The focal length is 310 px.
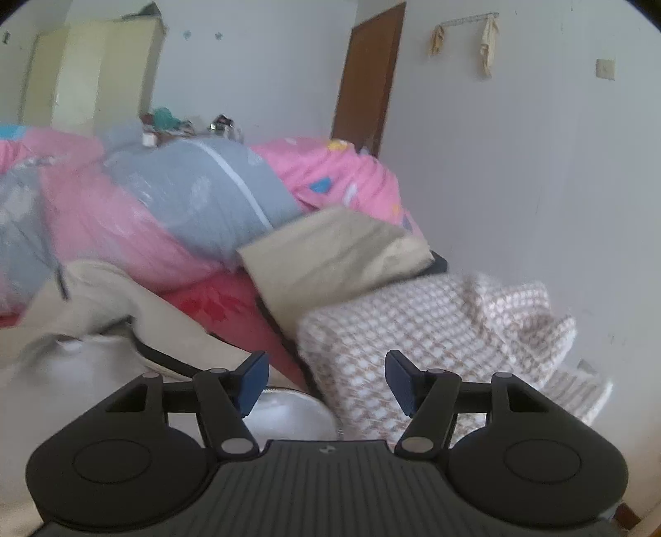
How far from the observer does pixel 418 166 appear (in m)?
1.563

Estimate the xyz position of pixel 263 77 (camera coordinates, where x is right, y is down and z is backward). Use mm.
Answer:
(-545, -1716, -2065)

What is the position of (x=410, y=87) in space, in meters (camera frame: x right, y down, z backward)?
(0.485, -1.210, -1.544)

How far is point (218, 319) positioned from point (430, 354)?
0.362 m

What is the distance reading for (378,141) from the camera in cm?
188.5

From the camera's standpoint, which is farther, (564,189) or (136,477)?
(564,189)

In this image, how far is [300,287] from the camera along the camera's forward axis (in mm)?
418

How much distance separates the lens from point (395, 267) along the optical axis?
15.38 inches

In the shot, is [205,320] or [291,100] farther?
[291,100]

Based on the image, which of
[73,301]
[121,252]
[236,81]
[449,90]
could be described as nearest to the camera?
[73,301]

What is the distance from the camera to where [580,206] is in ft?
2.538

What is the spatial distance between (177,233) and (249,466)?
49.4 cm

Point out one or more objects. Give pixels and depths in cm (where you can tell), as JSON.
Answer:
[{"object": "pale wardrobe", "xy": [91, 74]}, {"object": "checked cloth", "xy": [417, 339], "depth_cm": 27.2}, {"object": "brown door", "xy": [368, 83], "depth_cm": 191.8}, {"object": "jacket", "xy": [124, 331]}, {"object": "folded tan garment", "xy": [331, 256], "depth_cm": 44.7}]

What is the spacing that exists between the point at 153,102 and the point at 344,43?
5.607 ft

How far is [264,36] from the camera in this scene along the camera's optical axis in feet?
6.189

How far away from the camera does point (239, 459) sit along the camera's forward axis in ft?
0.179

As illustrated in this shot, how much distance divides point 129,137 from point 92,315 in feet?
1.991

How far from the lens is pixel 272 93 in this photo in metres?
2.159
